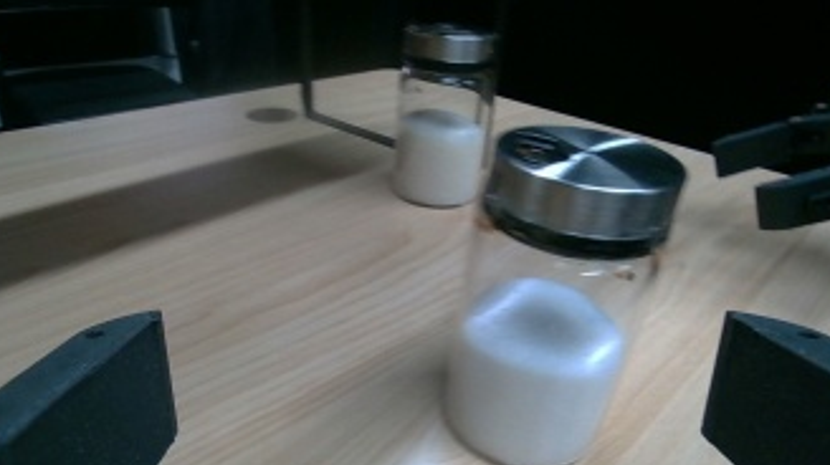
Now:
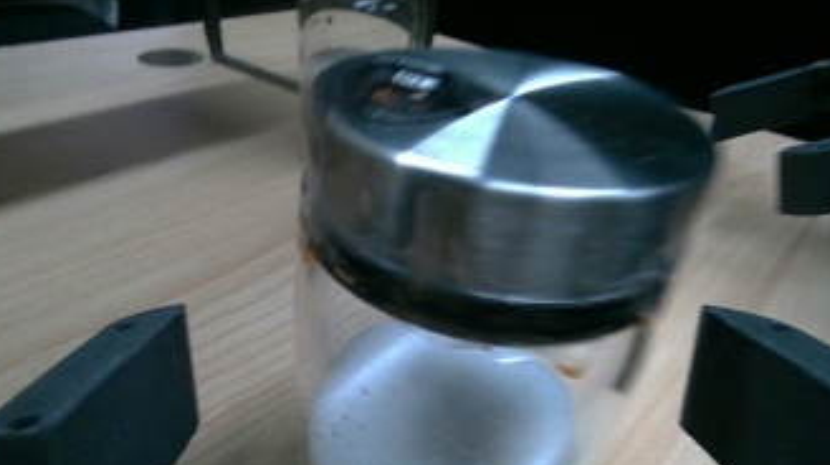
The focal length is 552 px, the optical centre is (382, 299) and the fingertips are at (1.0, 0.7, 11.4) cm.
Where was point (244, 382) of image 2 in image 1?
[388, 338]
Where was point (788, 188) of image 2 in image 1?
[762, 211]
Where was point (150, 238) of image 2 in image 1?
[297, 247]
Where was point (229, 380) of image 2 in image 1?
[377, 336]
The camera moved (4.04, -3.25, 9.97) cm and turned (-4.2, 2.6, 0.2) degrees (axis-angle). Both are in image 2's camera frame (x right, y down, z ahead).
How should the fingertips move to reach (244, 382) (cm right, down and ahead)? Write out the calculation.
In image 1: (388, 338)
Lens distortion: small
Corrected for the turn = (388, 338) rotated by (4.2, -2.6, -0.2) degrees = (363, 297)
Disparity in x = 363 - 244 = 119 px
Pixels from centre = 363 - 382 = -19 px
Depth = (focal length * move right - pixels from centre * move ahead) / disparity = (552 * 4.04 - (-19) * 9.97) / 119 = (2230.08 - (-189.43)) / 119 = 2419.51 / 119 = 20.3 cm
Right of the camera = (x - centre x) * depth / focal length = (244 - 382) * 20.3 / 552 = -5.1 cm
Down from the camera = (y - centre y) * depth / focal length = (382 - 299) * 20.3 / 552 = 3.1 cm
From the fingertips = (right, down, depth) - fingertips = (-5.1, 3.1, 20.3) - (1.0, 0.7, 11.4) = (-6.1, 2.4, 8.9) cm
Between the fingers? no
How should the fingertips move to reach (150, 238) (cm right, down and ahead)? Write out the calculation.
In image 1: (297, 247)
Lens distortion: small
Corrected for the turn = (297, 247) rotated by (4.2, -2.6, -0.2) degrees = (270, 206)
Disparity in x = 270 - 150 = 120 px
Pixels from centre = 270 - 382 = -112 px
Depth = (focal length * move right - pixels from centre * move ahead) / disparity = (552 * 4.04 - (-112) * 9.97) / 120 = (2230.08 - (-1116.64)) / 120 = 3346.72 / 120 = 27.9 cm
Right of the camera = (x - centre x) * depth / focal length = (150 - 382) * 27.9 / 552 = -11.7 cm
Down from the camera = (y - centre y) * depth / focal length = (238 - 299) * 27.9 / 552 = -3.1 cm
From the fingertips = (right, down, depth) - fingertips = (-11.7, -3.1, 27.9) - (1.0, 0.7, 11.4) = (-12.7, -3.8, 16.5) cm
Between the fingers? no
